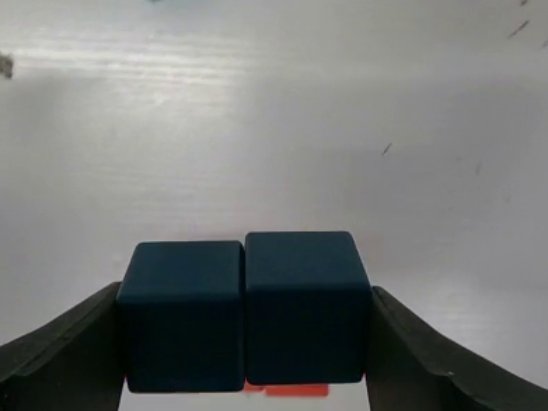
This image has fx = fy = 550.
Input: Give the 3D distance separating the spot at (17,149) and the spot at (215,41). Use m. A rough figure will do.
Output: 0.12 m.
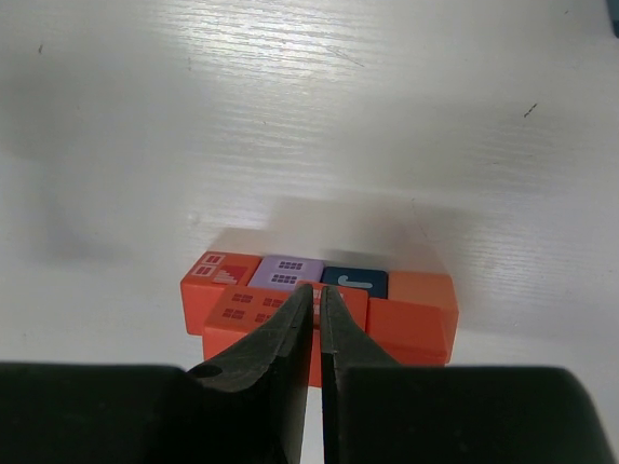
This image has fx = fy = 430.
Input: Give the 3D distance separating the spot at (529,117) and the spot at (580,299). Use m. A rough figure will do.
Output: 0.09 m.
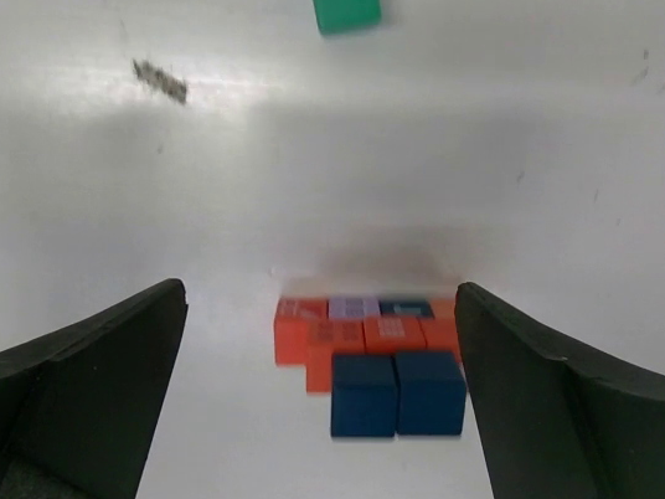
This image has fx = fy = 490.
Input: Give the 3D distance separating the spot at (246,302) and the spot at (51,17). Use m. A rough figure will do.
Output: 0.19 m.
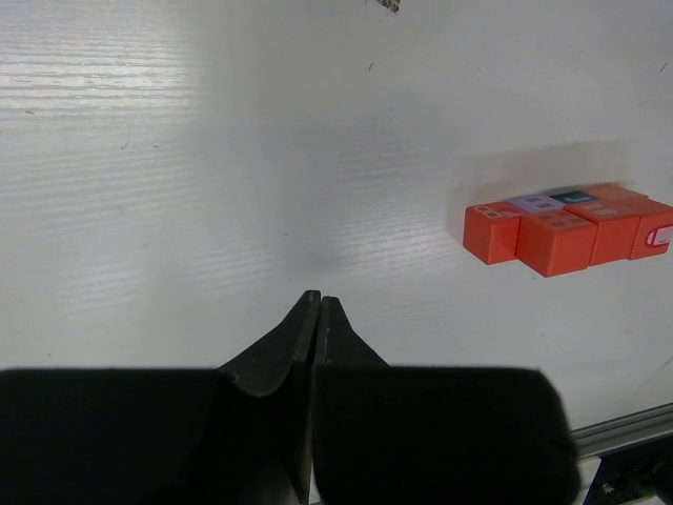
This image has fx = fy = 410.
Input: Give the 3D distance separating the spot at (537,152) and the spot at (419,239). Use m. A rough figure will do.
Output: 0.10 m.
